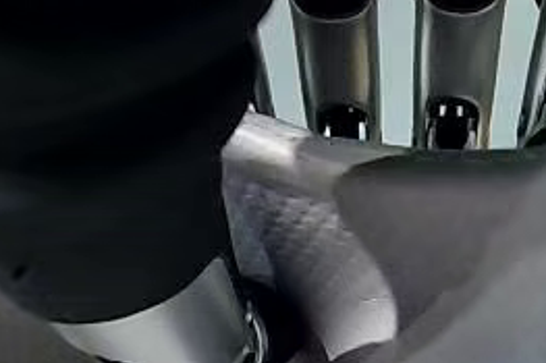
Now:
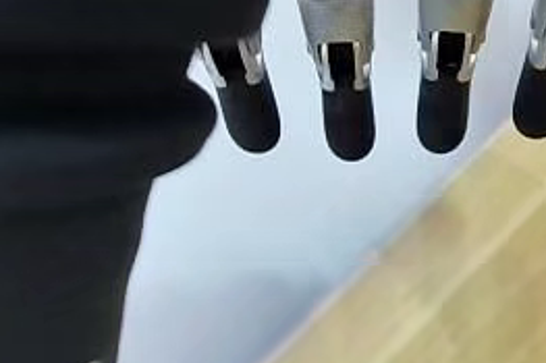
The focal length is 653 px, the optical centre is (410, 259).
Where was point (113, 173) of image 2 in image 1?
on the gripper
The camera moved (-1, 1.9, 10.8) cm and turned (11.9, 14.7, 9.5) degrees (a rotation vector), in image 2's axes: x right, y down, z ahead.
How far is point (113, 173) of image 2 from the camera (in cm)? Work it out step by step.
In image 1: it moves with the camera, so can't triangulate
Depth by eye ≈ 6.0 cm
